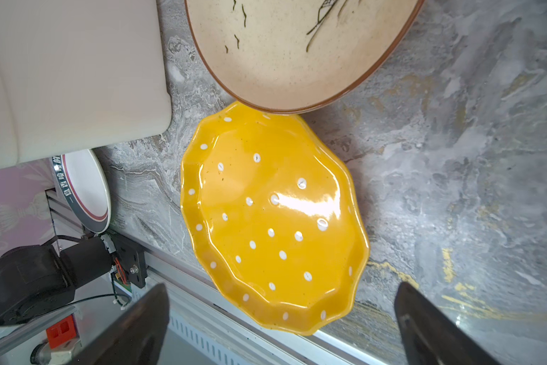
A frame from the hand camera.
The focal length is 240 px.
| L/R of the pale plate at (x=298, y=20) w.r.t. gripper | right |
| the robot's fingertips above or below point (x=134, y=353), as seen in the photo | above |
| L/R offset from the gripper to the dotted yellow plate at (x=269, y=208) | left 0.8 cm |
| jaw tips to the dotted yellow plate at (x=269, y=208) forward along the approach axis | 11.6 cm |
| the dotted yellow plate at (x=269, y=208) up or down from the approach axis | down |
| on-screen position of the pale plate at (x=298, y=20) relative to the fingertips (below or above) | above |
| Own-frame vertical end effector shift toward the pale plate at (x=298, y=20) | up |
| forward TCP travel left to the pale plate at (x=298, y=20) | 13.7 cm |
